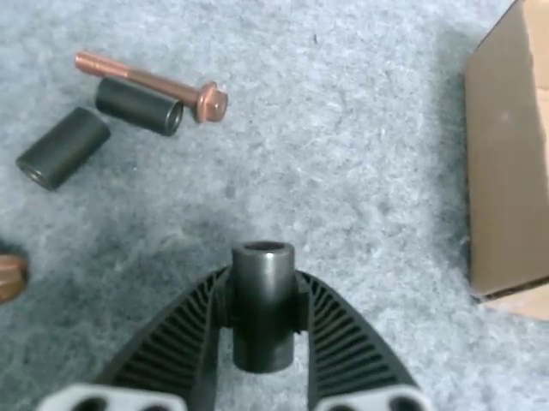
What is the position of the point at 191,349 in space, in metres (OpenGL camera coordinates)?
(-0.022, -0.033, -0.090)

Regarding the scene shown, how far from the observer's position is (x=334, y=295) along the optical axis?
11.1 centimetres

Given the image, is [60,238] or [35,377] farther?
[60,238]

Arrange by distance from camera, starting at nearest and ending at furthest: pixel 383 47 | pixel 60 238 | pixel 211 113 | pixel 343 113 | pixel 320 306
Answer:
pixel 320 306
pixel 60 238
pixel 211 113
pixel 343 113
pixel 383 47

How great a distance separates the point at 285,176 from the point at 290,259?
0.07m

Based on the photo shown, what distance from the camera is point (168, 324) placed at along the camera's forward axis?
9.5cm

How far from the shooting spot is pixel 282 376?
144 millimetres

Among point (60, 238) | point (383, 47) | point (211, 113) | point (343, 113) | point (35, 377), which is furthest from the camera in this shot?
point (383, 47)

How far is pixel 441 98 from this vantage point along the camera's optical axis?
223mm

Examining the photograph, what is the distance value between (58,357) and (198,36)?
16.6cm

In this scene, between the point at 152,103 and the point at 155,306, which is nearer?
the point at 155,306

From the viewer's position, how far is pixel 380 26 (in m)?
0.24

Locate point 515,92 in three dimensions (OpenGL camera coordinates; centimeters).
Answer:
(10.0, 5.0, -16.8)

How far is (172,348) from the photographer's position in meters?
0.09

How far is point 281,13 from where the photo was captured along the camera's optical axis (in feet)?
0.75

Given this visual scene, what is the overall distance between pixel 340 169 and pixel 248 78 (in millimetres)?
69

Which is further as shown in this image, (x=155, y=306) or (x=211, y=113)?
(x=211, y=113)

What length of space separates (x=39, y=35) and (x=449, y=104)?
8.64 inches

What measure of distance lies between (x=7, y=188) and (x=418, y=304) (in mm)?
176

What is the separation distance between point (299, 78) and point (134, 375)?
17.2cm

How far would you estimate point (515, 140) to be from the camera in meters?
0.16

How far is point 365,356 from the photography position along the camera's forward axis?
0.09 meters

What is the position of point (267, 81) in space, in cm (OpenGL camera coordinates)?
(-0.9, 6.6, -20.4)
